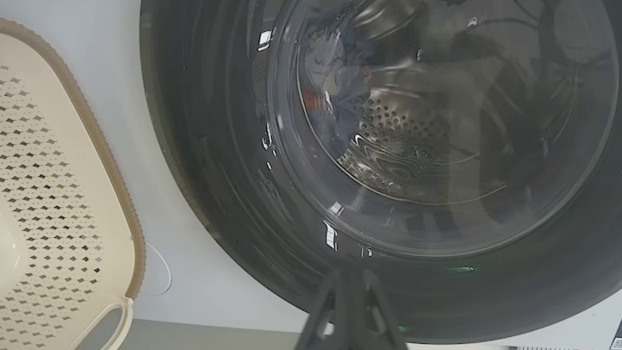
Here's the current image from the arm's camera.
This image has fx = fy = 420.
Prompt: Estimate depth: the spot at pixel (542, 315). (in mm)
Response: 366 millimeters

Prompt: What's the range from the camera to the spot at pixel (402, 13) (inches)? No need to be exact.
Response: 14 inches

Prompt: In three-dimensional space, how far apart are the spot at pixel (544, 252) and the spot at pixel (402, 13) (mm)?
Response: 243 millimeters

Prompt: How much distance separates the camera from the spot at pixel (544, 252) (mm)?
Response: 359 millimeters

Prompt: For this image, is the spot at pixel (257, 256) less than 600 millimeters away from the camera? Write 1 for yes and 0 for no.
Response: 1

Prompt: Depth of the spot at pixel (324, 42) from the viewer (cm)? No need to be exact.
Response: 37 centimeters

